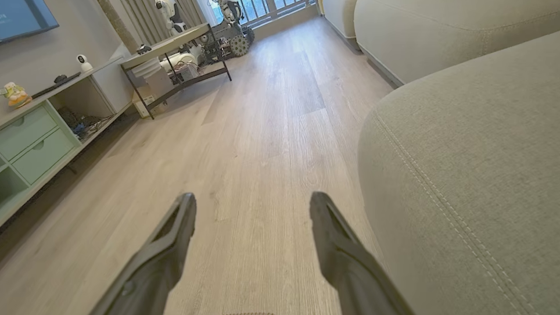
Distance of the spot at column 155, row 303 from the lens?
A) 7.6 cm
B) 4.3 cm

A)

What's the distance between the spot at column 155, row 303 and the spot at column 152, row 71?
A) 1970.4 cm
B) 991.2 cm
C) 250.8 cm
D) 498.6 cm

C)

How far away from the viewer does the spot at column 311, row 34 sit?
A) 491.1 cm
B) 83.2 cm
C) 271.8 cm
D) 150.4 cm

C)

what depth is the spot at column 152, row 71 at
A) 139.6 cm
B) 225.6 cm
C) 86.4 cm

B)

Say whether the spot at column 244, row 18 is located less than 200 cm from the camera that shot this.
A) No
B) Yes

A)

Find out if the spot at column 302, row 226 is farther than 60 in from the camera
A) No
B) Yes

A)

